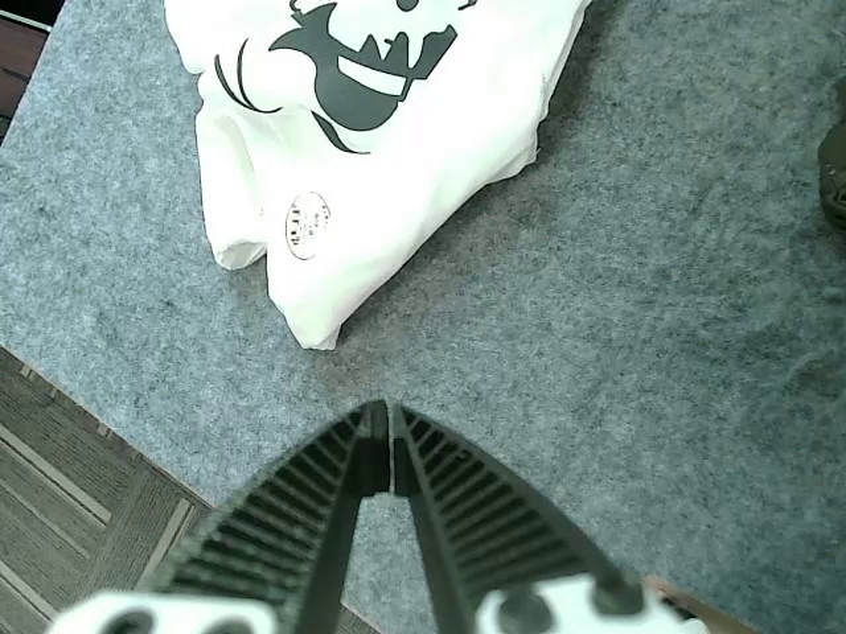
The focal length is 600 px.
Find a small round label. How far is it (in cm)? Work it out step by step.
Position in the image: (307, 221)
Edge pixels: (295, 257), (316, 193)
Span in the image = sqrt((316 - 295)^2 + (257 - 193)^2) = 67 px
True span: about 2.5 cm
Depth = focal length * true span / span in the image = 600 * 2.5 / 67 = 22.4 cm
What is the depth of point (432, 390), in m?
0.234
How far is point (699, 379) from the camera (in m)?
0.214
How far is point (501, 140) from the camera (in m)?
0.209
